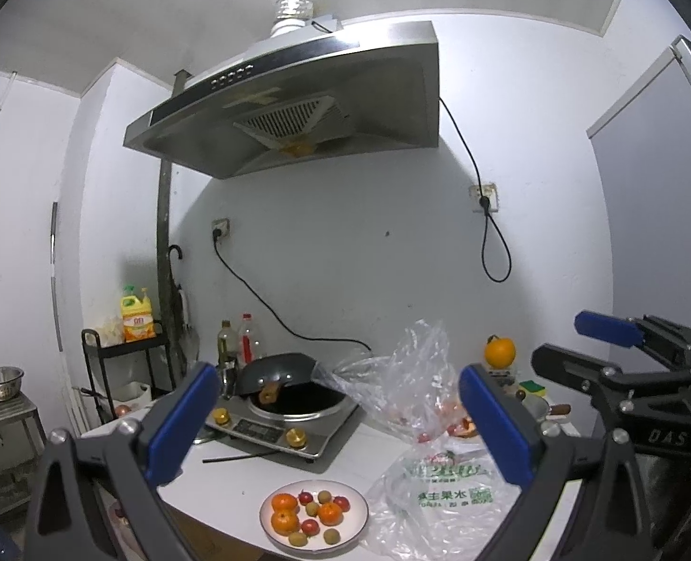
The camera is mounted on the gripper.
Which is the more faraway one, the surface at (256, 182) or the surface at (318, 523)? Answer: surface at (256, 182)
What's the distance from my viewpoint to the surface at (439, 330), in millimetres? Leave out the unit. Answer: 669
Give me the depth of the surface at (448, 239). I need it in millimetres. Leave out the unit. Answer: 889
Which is the more distant of the surface at (415, 115) and the surface at (359, 490)? Answer: surface at (415, 115)
Not the pixel distance, the real one: how far is the surface at (318, 523) from the surface at (359, 490), in millimetres? Leave out the unit. Answer: 135
distance from camera to the surface at (264, 379), in millimetres? Leave out the unit. Answer: 735
What distance is there between the surface at (439, 330) and the surface at (448, 239), in millimetres? Leave out the unit. Answer: 349
